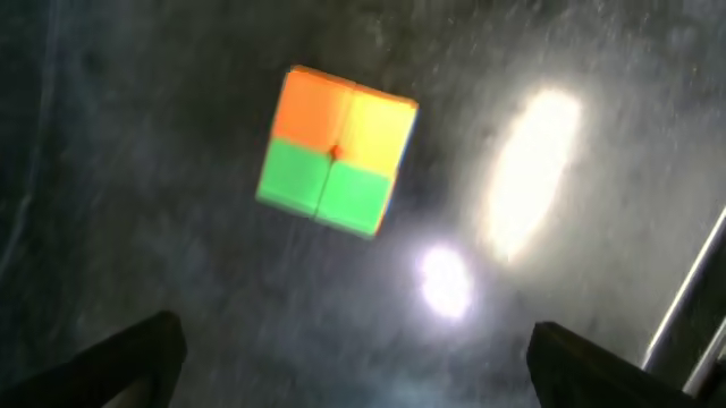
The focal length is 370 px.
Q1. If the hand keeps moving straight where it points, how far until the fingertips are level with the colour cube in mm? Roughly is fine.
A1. 70

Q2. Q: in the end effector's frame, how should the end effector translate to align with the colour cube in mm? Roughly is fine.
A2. left 8; up 34

